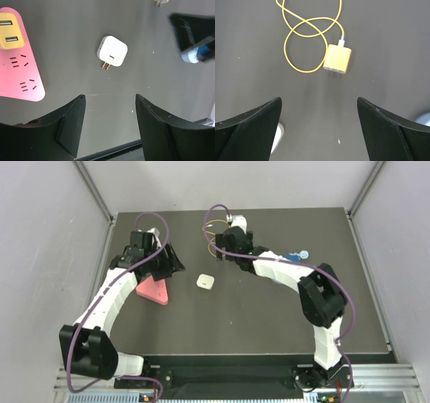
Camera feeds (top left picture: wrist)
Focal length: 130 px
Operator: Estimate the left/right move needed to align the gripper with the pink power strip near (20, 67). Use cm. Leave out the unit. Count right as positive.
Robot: -14.1
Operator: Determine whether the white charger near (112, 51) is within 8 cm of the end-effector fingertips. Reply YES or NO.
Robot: NO
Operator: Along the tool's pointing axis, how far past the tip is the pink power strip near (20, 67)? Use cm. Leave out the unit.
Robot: 6.4
